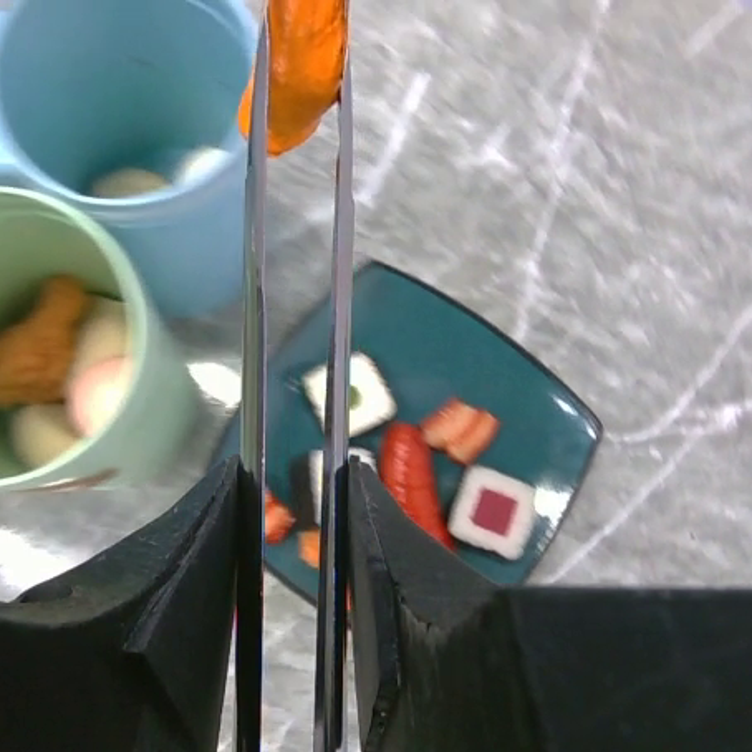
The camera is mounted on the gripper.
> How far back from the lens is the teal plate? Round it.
Roughly 15 inches
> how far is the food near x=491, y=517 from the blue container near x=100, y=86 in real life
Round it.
Roughly 11 inches
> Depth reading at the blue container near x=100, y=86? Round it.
Roughly 12 inches
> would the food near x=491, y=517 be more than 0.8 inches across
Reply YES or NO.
YES
